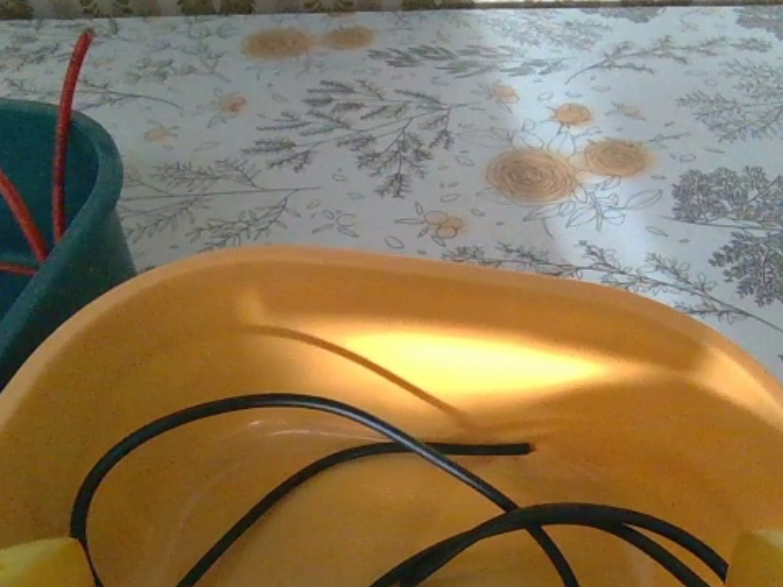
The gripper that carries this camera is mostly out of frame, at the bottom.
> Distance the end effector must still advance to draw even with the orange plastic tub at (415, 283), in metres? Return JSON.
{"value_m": 0.073}
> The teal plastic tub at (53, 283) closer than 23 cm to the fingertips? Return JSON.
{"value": true}
